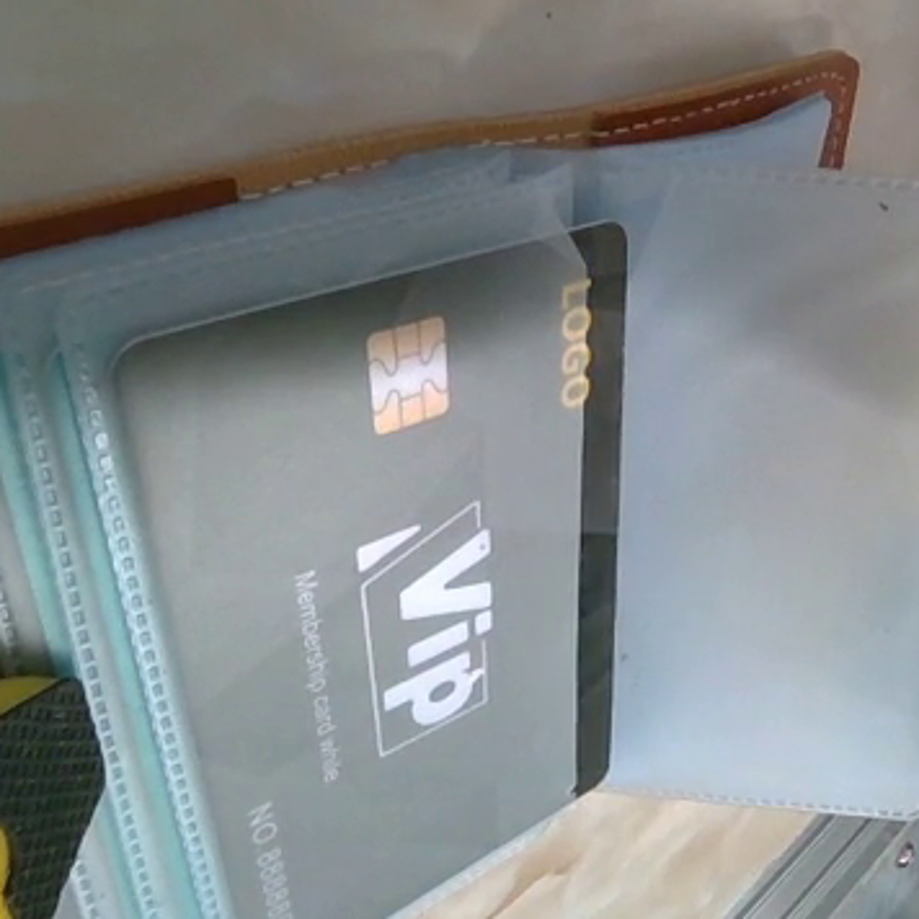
In this image, how far are the gripper's fingertips from the grey credit card at (375, 465), in meters? Answer in a sentence.
=> The gap from the gripper tips to the grey credit card at (375, 465) is around 0.032 m.
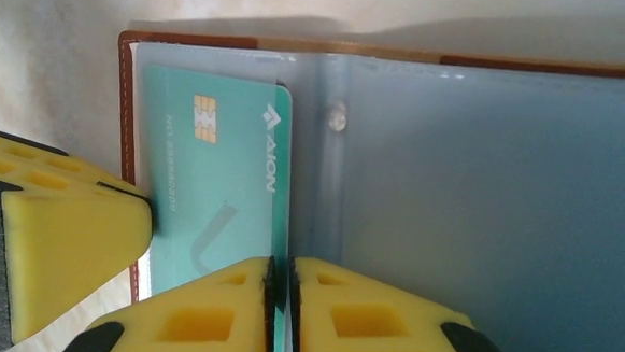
In this image, how far are the gripper's fingertips from the teal credit card, in meters? Answer in a sentence.
=> The gap from the gripper tips to the teal credit card is around 0.038 m.
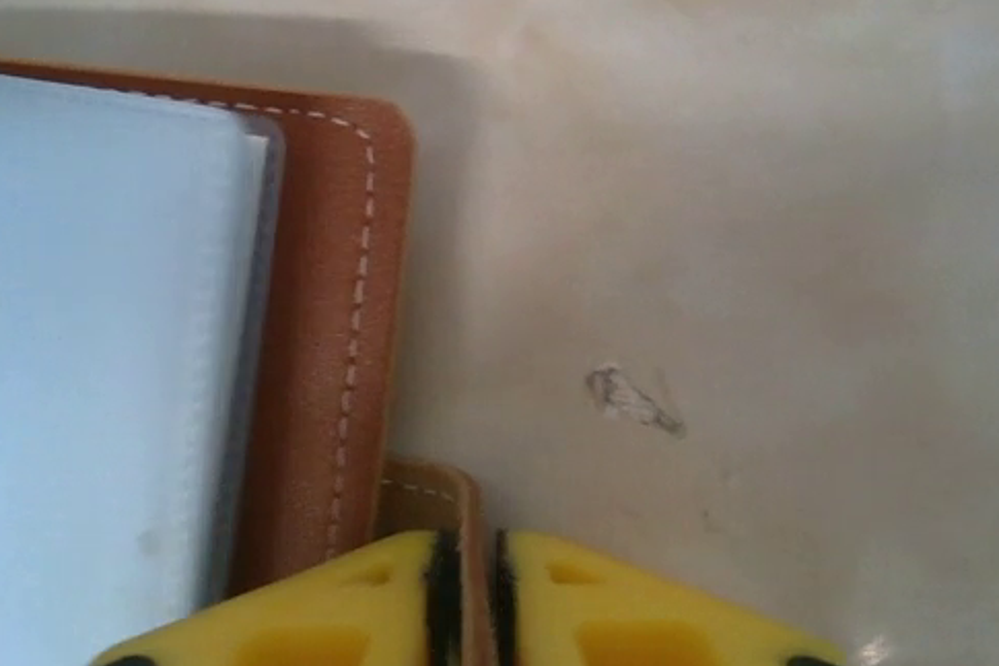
In this image, how far are the gripper's fingertips from the small scuff at (616, 394), in meters? Answer in a sentence.
=> The gap from the gripper tips to the small scuff at (616, 394) is around 0.026 m.
